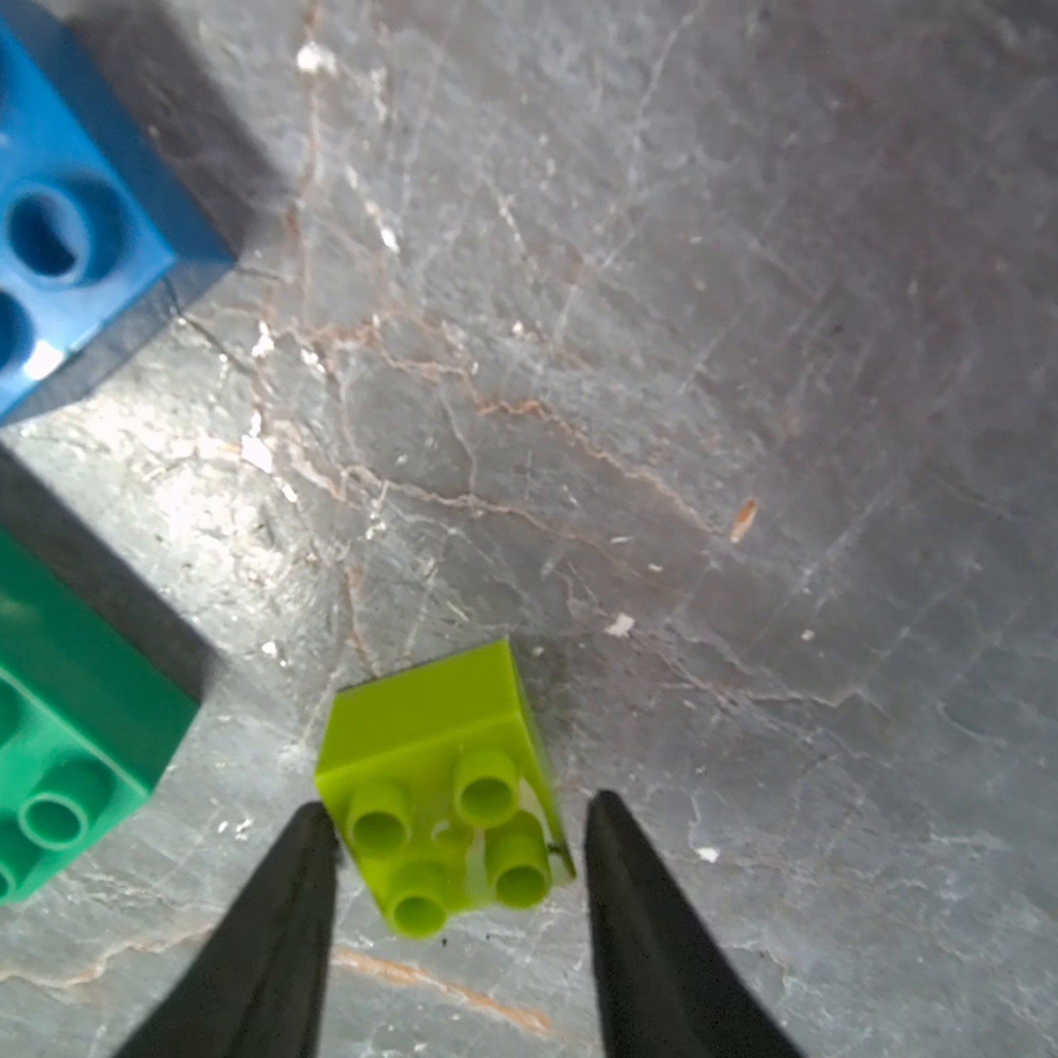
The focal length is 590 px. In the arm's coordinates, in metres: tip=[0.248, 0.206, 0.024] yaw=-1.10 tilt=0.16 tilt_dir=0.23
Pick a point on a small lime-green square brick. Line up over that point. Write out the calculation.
Small lime-green square brick: pixel (435, 769)
Spot straight below the gripper: (457, 851)
Offset right in the image ~ -0.003 m
Offset up in the image ~ 0.017 m
Image right, in the arm's axes = (cos(yaw), sin(yaw)) = (cos(-1.10), sin(-1.10)) = (0.454, -0.891)
Image up, in the arm's axes = (-sin(yaw), cos(yaw)) = (0.891, 0.454)
Move = offset right * image right + offset up * image up = -0.003 * (0.454, -0.891) + 0.017 * (0.891, 0.454) = (0.014, 0.010) m
New position = tip + move = (0.248, 0.206) + (0.014, 0.010) = (0.262, 0.216) m
Distance to move = sqrt(0.014**2 + 0.010**2) = 0.017 m
Lined up to begin with (within 0.02 m)? 0.017 < 0.02, so yes
